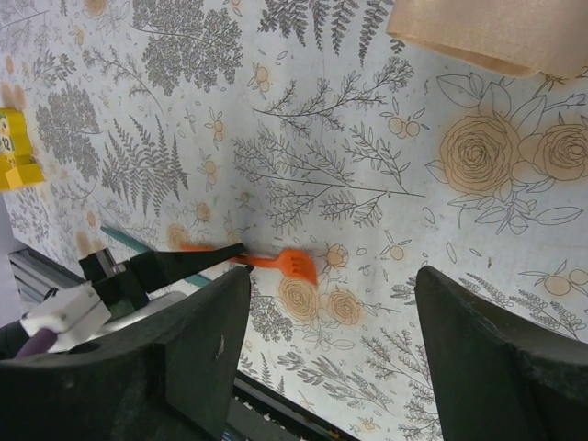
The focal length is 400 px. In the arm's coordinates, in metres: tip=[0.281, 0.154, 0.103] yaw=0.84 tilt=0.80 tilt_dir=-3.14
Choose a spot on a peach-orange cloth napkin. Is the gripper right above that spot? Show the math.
Peach-orange cloth napkin: pixel (521, 37)
Spot straight below the gripper: (433, 212)
Offset right in the picture ~ 0.040 m
Offset up in the picture ~ 0.087 m
Picture right, in the arm's axes = (cos(yaw), sin(yaw)) = (cos(0.84), sin(0.84)) = (0.667, 0.745)
Picture up, in the arm's axes = (-sin(yaw), cos(yaw)) = (-0.745, 0.667)
Move = offset right * picture right + offset up * picture up = 0.040 * (0.667, 0.745) + 0.087 * (-0.745, 0.667) = (-0.038, 0.088) m
New position = tip + move = (0.281, 0.154) + (-0.038, 0.088) = (0.243, 0.242) m
Distance to move = sqrt((-0.038)**2 + 0.088**2) = 0.096 m
Lined up (within 0.02 m)? 0.096 >= 0.02, so no
